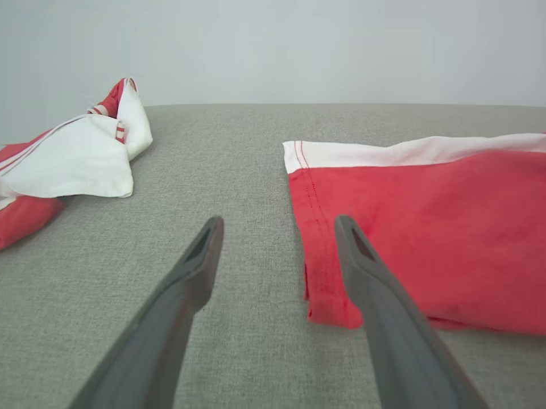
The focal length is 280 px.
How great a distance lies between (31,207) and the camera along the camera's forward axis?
8.43 inches

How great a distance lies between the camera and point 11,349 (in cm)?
15.5

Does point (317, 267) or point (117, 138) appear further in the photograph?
point (117, 138)

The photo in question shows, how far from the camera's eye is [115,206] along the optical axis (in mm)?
236

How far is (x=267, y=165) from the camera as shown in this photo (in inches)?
10.45

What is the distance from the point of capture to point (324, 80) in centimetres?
57.5

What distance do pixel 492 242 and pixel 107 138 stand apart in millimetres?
338

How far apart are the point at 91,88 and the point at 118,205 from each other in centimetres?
52.9

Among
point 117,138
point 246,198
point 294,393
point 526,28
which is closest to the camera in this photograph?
point 294,393

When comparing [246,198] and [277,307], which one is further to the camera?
[246,198]

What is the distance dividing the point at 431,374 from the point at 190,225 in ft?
0.619

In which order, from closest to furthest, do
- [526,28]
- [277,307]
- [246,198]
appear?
[277,307]
[246,198]
[526,28]

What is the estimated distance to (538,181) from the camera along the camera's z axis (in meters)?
0.206

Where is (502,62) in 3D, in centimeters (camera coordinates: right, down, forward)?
(44.7, -27.9, 52.7)

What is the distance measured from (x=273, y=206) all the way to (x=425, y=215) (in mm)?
112

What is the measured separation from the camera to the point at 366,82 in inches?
22.47

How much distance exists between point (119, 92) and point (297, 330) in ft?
1.053

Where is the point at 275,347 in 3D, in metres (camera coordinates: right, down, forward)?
(0.002, 0.080, 0.150)

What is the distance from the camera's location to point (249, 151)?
290mm

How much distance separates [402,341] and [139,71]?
68.4cm

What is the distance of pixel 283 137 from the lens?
30.9cm

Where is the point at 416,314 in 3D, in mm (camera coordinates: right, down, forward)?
(35, 27, 65)

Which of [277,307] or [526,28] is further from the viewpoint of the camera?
[526,28]
